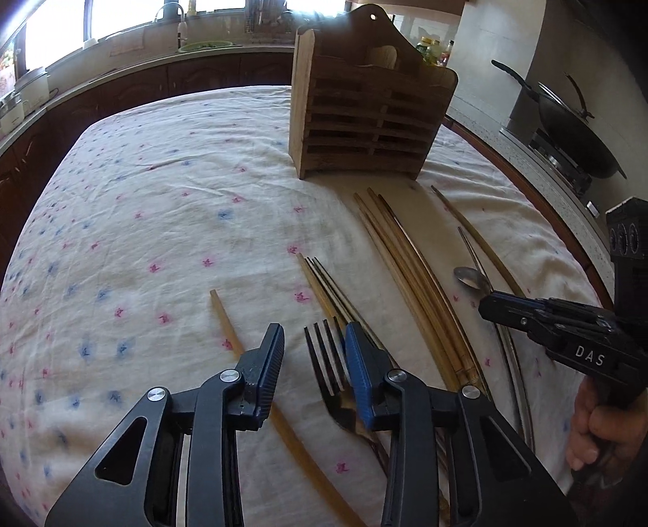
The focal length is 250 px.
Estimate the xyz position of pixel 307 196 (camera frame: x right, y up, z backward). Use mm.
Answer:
(-4, 59, -206)

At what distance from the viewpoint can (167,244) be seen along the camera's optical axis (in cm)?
15.6

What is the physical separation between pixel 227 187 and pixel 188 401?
17.6cm

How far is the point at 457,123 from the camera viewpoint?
44.4 cm

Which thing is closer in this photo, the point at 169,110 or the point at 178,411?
the point at 178,411

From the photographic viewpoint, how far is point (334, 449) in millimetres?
98

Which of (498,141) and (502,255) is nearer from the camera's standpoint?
(502,255)

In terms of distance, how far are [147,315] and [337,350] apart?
11.3 centimetres

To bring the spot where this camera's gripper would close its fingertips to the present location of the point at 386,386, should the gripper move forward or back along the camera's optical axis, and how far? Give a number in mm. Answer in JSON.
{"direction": "back", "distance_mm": 57}

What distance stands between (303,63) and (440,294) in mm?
208

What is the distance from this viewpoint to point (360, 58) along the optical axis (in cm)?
17.7

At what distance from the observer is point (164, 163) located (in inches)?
8.47

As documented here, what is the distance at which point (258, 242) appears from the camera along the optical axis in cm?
16.9

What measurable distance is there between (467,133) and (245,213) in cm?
54.2

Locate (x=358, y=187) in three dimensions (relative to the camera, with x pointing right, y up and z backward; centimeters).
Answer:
(4.4, 7.4, -22.6)

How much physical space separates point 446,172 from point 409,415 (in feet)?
1.062

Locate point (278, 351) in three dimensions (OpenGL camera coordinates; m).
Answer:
(-0.015, -0.039, -0.108)

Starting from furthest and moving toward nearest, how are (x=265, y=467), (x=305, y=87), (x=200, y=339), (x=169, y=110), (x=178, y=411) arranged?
1. (x=169, y=110)
2. (x=305, y=87)
3. (x=200, y=339)
4. (x=265, y=467)
5. (x=178, y=411)

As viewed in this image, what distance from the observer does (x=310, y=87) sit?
0.154 meters

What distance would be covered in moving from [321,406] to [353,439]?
0.080ft

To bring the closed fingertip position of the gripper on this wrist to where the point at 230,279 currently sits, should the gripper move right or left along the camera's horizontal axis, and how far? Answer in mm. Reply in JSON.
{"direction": "left", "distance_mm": 50}

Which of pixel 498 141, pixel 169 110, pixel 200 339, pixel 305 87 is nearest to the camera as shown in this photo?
pixel 200 339

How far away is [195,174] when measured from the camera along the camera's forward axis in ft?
0.683

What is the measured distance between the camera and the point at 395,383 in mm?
72

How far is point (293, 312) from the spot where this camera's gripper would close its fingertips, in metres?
0.017

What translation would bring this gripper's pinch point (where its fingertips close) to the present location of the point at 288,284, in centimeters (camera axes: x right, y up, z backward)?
(-1.4, 2.4, -2.1)

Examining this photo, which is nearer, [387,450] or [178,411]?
[178,411]
